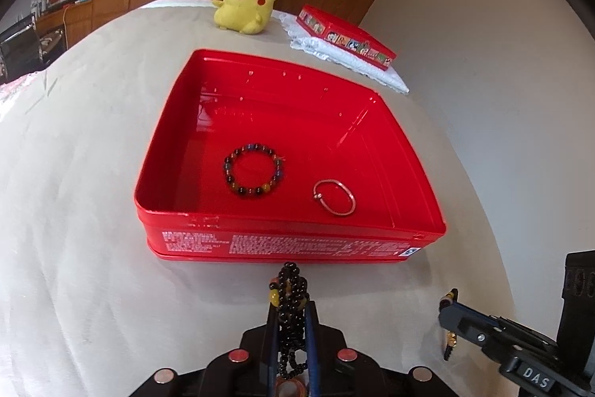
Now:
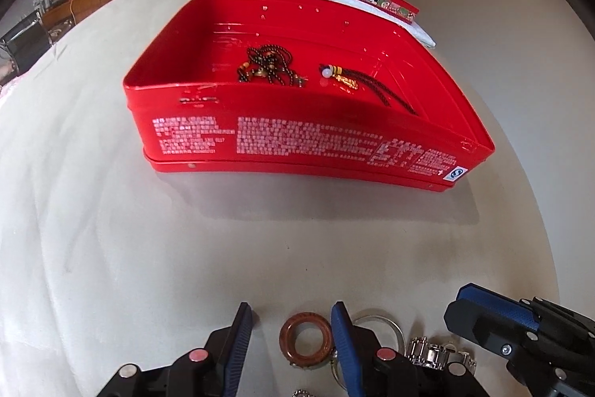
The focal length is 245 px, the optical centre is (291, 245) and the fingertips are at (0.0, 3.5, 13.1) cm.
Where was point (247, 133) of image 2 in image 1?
[239, 243]
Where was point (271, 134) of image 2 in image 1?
[257, 244]
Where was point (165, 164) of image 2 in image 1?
[168, 256]
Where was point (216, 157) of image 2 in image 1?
[212, 254]
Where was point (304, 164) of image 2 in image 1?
[282, 258]
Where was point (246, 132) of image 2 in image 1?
[238, 242]
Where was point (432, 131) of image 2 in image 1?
[388, 233]
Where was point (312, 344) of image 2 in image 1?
[291, 396]
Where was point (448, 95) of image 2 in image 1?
[411, 173]
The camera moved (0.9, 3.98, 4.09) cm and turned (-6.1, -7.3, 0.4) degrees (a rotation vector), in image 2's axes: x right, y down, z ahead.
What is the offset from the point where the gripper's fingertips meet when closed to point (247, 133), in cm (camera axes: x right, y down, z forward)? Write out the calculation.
Same point in image 1: (239, 243)
Lens distortion: too large to triangulate
Depth by eye ≈ 11.5 cm
Right of the camera ≈ -2.3 cm
Down from the camera ≈ -5.8 cm
Offset = (right, down, depth) - fingertips = (-2.3, -5.8, 11.5) - (0.0, 3.5, 13.1) = (-2.3, -9.3, -1.6) cm
Between the fingers? no
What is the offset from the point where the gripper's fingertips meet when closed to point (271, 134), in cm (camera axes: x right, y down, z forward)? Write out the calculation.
Same point in image 1: (257, 244)
Lens distortion: too large to triangulate
Depth by eye ≈ 11.8 cm
Right of the camera ≈ -1.1 cm
Down from the camera ≈ -5.8 cm
Offset = (right, down, depth) - fingertips = (-1.1, -5.8, 11.8) - (0.0, 3.5, 13.1) = (-1.1, -9.3, -1.3) cm
Between the fingers? no
